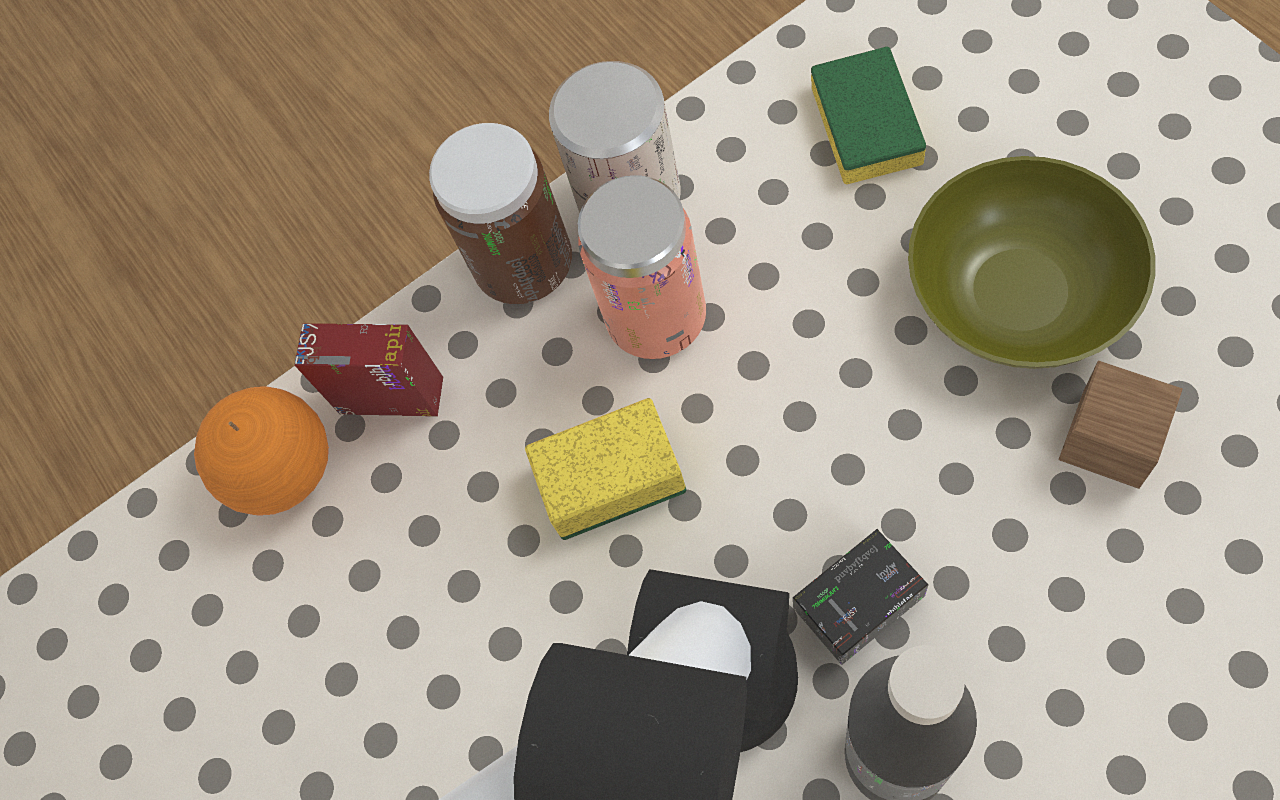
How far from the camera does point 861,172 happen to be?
34.30 inches

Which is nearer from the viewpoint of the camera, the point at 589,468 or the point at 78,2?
the point at 589,468

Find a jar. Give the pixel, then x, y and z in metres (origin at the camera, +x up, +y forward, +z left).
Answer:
[501,212], at (0.114, 0.774, 0.084)

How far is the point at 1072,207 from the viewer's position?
829 mm

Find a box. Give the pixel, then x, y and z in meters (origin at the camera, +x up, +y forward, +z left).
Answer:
[859, 596], at (-0.115, 0.742, -0.128)

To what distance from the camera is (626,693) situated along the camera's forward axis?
18.32 inches

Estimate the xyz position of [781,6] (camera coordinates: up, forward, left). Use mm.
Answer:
(637, 2056, -229)

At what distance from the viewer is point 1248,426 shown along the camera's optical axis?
0.780 meters

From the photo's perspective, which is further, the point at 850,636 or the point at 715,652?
the point at 850,636

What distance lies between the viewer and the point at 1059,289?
2.716ft

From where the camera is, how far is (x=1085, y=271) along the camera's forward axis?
827 millimetres

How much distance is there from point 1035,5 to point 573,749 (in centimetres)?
69.3

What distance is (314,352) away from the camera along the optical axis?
0.792m

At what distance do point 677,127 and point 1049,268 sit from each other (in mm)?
280

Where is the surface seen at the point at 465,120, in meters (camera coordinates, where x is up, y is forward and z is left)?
(0.451, 2.051, 0.282)

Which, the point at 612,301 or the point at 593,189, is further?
the point at 593,189

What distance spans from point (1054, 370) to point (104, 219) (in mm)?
1718

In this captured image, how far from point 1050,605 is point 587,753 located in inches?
15.67

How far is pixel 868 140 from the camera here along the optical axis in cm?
86.7
